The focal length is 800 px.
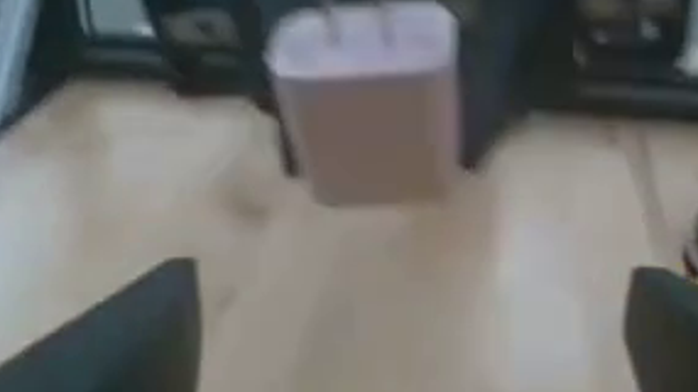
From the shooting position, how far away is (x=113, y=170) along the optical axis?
1.833ft

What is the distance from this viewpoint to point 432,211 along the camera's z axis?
20.38 inches

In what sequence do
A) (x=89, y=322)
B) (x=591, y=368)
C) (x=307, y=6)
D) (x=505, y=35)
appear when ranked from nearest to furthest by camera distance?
1. (x=89, y=322)
2. (x=505, y=35)
3. (x=307, y=6)
4. (x=591, y=368)

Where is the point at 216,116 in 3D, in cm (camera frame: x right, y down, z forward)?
(-10.6, -6.4, 64.3)

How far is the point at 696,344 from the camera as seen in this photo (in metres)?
0.088

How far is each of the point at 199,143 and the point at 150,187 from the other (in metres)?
0.074

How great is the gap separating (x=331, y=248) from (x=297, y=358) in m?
0.100

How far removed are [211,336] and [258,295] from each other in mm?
40

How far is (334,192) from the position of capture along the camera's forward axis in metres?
0.204

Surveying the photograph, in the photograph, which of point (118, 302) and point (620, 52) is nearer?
point (118, 302)

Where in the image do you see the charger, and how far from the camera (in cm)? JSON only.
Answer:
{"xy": [363, 99], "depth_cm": 18.5}

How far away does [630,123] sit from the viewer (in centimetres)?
64.5

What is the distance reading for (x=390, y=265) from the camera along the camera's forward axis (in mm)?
464

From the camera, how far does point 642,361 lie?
3.97 inches

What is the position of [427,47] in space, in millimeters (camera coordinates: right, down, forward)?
(18, -34, 183)

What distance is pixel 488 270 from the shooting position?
461 millimetres

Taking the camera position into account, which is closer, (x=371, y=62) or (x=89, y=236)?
(x=371, y=62)

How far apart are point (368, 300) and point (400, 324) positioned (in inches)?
1.05
